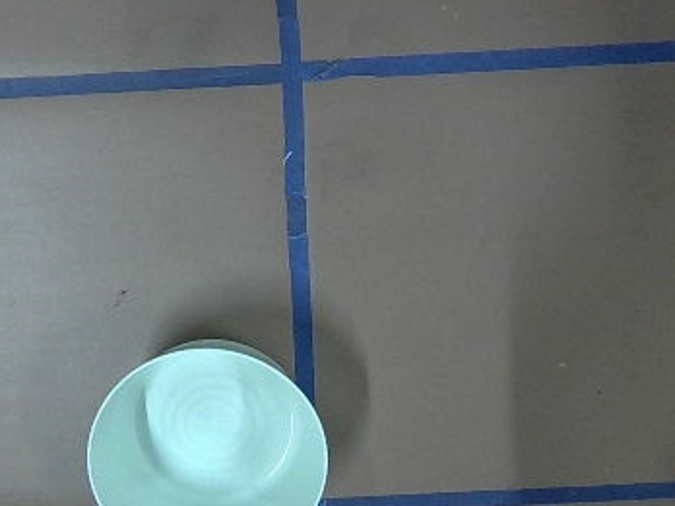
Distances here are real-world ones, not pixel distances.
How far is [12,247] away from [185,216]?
0.091m

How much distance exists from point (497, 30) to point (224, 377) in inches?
8.83

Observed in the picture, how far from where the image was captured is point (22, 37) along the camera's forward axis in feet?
1.404

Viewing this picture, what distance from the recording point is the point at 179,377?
0.474 metres

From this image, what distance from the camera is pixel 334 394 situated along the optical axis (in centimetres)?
48.4

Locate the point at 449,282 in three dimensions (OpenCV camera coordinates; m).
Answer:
(0.057, 0.015, 0.472)

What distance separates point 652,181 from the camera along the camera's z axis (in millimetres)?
464

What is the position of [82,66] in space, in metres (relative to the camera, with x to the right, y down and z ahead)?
(-0.125, -0.091, 0.433)

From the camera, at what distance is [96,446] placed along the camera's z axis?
1.458 feet

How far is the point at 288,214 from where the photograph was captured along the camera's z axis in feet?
1.502

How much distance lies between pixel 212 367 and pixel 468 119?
0.601 ft

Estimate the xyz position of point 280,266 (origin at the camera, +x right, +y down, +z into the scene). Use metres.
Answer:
(-0.030, 0.007, 0.465)

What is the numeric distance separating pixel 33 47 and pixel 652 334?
34.8 centimetres

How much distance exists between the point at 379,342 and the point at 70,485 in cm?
18.7

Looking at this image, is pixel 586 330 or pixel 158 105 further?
pixel 586 330

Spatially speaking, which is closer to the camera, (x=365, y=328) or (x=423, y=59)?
(x=423, y=59)

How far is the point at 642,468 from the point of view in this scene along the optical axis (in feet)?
1.655

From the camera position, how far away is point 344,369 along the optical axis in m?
0.481

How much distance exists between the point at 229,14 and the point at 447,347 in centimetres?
20.4

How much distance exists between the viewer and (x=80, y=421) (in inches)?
18.94

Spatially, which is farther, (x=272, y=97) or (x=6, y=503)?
(x=6, y=503)
